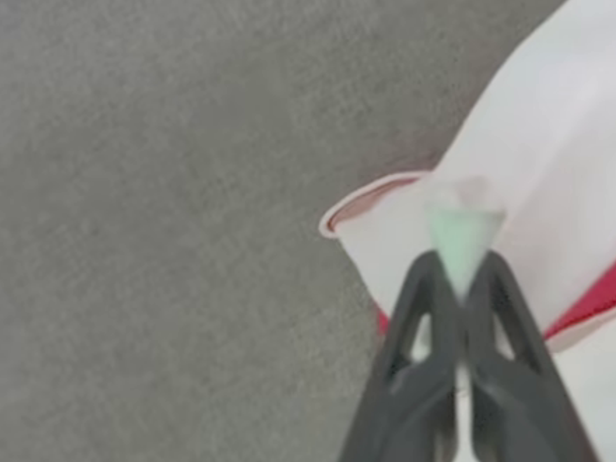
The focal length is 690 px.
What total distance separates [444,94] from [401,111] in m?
0.02

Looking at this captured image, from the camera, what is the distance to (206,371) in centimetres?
24.7

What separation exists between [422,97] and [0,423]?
184mm

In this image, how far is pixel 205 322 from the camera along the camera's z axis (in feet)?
0.81

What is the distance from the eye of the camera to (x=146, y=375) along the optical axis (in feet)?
0.83

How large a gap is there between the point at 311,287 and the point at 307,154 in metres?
0.04

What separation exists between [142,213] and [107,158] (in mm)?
24

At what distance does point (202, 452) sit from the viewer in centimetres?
24.7

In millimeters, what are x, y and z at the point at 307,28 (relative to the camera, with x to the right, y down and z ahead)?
(-1, -72, 241)

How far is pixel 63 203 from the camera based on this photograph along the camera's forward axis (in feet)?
0.86

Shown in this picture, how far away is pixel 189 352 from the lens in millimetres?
248

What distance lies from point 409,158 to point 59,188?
4.91 inches

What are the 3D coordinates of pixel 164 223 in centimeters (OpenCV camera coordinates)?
(-4.8, -0.4, 25.2)

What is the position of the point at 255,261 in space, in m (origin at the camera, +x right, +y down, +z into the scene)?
(-0.017, 0.009, 0.243)

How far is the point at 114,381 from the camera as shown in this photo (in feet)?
0.84

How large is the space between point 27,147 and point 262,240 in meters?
0.09

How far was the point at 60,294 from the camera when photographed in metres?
0.26

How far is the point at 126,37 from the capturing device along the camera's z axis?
260mm
